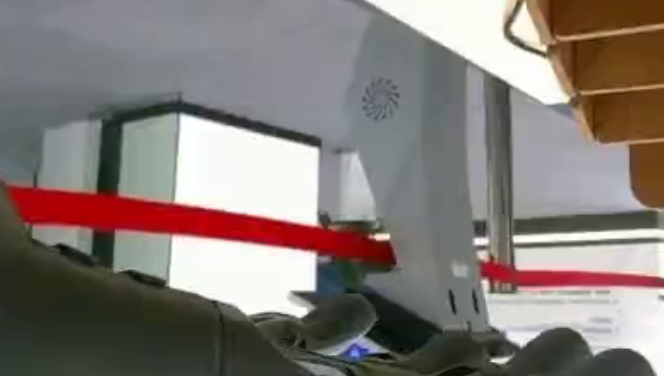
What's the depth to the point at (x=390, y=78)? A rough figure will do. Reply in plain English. I'd estimate 5 feet.
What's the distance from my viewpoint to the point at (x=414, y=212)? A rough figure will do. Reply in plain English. Looks like 5 feet.
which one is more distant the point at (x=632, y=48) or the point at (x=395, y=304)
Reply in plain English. The point at (x=395, y=304), I'd say.
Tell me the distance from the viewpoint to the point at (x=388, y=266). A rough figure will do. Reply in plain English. The camera is 5 feet from the point at (x=388, y=266).
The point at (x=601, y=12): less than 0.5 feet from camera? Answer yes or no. no
